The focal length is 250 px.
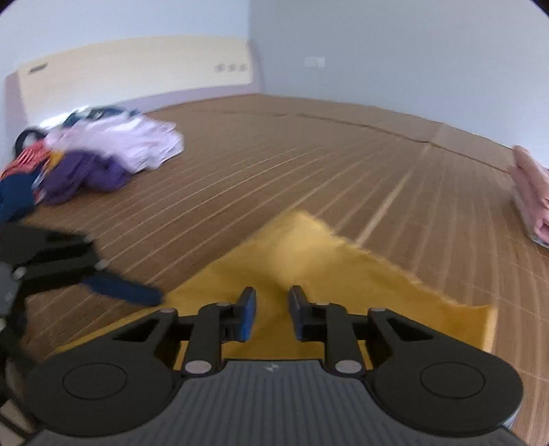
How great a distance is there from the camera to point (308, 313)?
0.097 meters

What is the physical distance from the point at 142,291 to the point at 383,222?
0.227m

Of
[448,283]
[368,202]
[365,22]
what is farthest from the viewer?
[365,22]

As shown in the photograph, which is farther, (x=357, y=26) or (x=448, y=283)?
(x=357, y=26)

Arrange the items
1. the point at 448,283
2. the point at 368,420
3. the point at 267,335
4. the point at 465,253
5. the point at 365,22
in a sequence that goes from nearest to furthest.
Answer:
the point at 368,420 < the point at 267,335 < the point at 448,283 < the point at 465,253 < the point at 365,22

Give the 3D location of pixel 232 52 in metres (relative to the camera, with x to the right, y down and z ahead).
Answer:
(-0.289, -1.301, 1.511)

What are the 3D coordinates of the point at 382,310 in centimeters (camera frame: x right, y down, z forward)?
(4.1, 3.0, 8.5)

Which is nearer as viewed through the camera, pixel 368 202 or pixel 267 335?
pixel 267 335

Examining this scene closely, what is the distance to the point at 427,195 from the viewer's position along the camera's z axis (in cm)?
29.9

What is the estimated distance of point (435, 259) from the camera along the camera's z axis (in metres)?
0.194

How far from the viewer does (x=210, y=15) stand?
129.1 cm

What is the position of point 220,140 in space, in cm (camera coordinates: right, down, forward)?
(-11.2, -19.8, 52.9)

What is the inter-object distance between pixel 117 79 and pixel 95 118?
1.198 ft

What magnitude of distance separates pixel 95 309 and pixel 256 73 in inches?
79.92

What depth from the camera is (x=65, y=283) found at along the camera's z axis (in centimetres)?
11.4

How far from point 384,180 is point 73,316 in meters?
0.397

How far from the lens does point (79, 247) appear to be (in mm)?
137

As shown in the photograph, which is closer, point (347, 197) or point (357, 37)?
point (347, 197)

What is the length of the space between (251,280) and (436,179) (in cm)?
36.0

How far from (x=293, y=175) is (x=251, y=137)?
9.71 inches

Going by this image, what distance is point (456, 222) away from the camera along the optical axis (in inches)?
9.54

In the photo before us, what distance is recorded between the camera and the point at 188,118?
845mm

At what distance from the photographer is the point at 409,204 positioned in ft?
0.913
